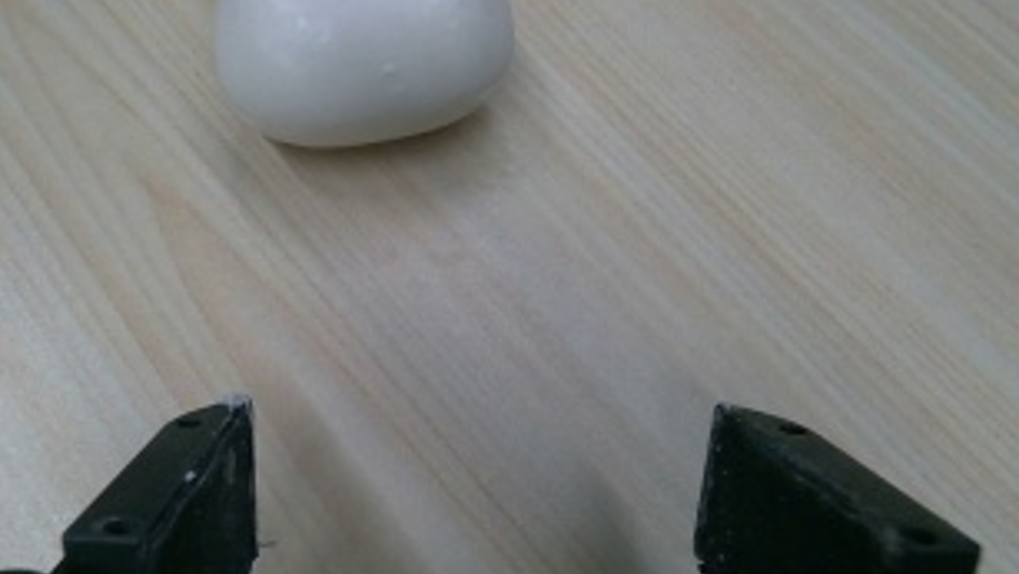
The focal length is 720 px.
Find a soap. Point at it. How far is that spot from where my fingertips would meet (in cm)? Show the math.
Where the fingertips would meet: at (464, 436), depth ~ 11.2 cm
Soap: at (366, 64), depth ~ 11.2 cm
Ahead = object depth - fingertip depth = 11.2 - 11.2 = 0.0 cm
Right of the fingertips ~ -1.5 cm
Down from the fingertips ~ -5.8 cm
Total distance = sqrt(ahead**2 + right**2 + down**2) = sqrt(0.0**2 + (-1.5)**2 + (-5.8)**2) = 6.0 cm
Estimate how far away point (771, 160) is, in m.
0.138
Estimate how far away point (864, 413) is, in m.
0.125
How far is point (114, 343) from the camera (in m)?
0.126
